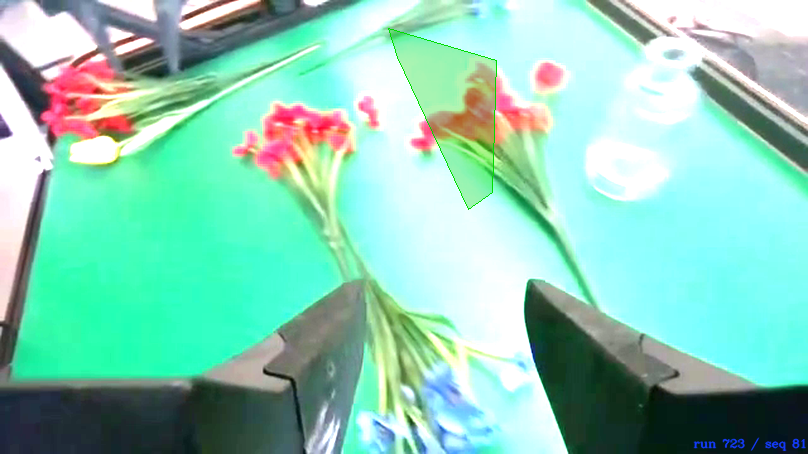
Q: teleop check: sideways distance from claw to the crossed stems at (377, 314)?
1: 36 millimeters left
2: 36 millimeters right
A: 1
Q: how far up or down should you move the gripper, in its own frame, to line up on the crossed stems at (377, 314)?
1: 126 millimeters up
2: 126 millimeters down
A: 2
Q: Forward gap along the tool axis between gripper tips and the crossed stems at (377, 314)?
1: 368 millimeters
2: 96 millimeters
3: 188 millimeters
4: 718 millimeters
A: 3
